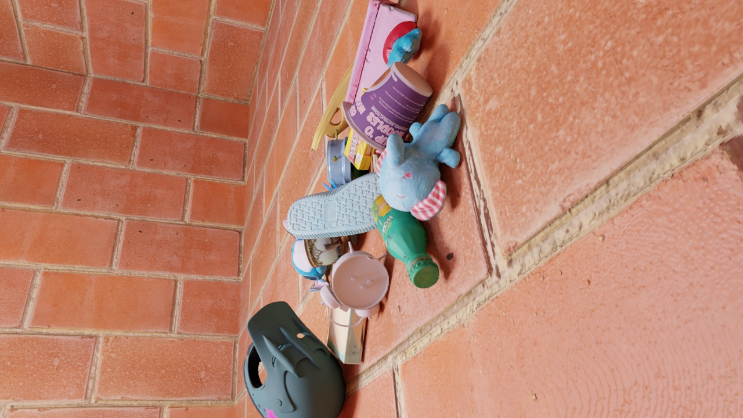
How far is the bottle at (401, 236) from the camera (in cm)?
86.3
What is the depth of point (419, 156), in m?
0.772
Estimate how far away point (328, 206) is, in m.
1.014
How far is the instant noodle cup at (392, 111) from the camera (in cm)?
92.4
